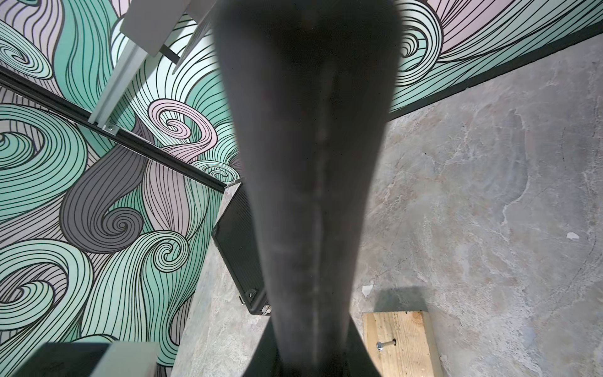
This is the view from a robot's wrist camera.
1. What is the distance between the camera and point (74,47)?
43.9 centimetres.
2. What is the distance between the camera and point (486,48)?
36.3 centimetres.
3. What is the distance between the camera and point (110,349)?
10.0 centimetres.
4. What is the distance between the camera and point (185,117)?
57.3 centimetres.
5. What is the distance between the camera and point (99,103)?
51.2 centimetres.
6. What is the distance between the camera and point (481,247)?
27.5 centimetres.
